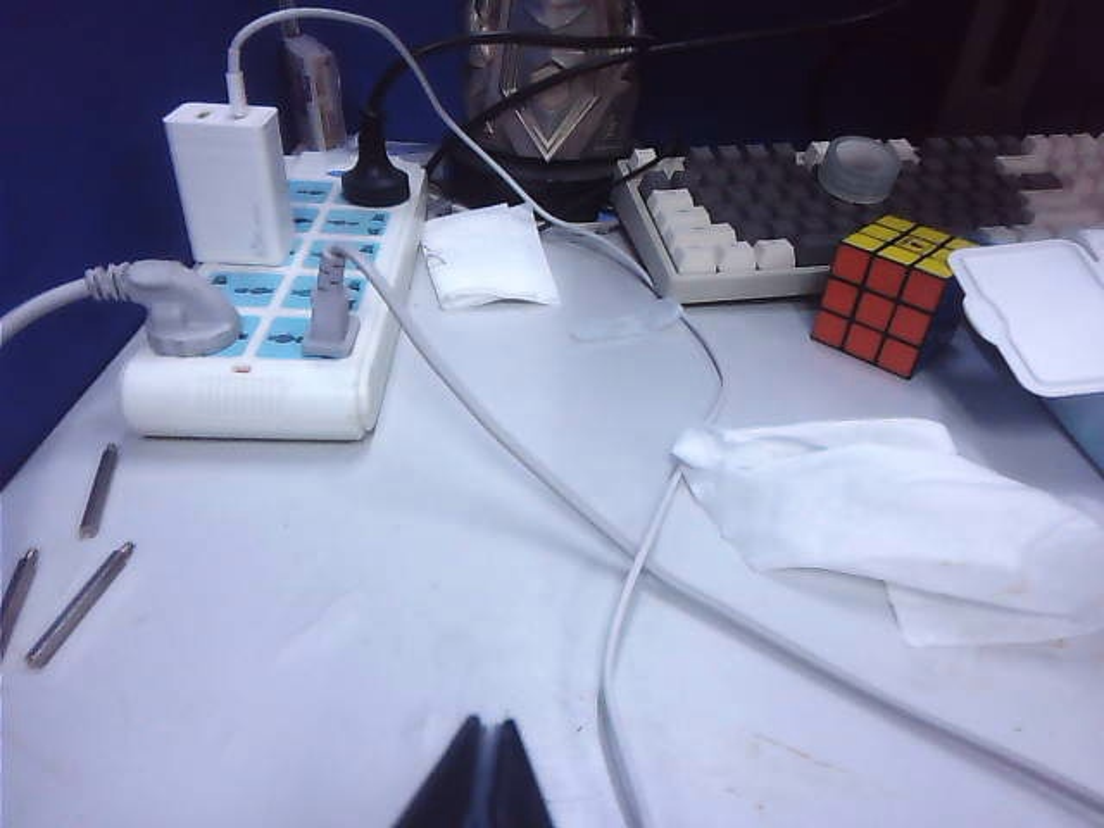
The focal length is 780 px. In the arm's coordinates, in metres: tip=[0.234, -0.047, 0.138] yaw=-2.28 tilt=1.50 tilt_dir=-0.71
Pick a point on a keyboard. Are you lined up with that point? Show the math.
Keyboard: pixel (727, 223)
Spot straight below the gripper: below the picture
Gap right in the picture ~ 0.101 m
Gap up in the picture ~ 0.388 m
Picture right, in the arm's axes = (cos(yaw), sin(yaw)) = (cos(-2.28), sin(-2.28)) = (-0.651, -0.759)
Picture up, in the arm's axes = (-sin(yaw), cos(yaw)) = (0.759, -0.651)
Move = gap right * picture right + gap up * picture up = 0.101 * (-0.651, -0.759) + 0.388 * (0.759, -0.651) = (0.229, -0.329) m
New position = tip + move = (0.234, -0.047) + (0.229, -0.329) = (0.463, -0.376) m
Length of the move = sqrt(0.229**2 + (-0.329)**2) = 0.401 m
Lined up (within 0.02 m)? 0.401 >= 0.02, so no
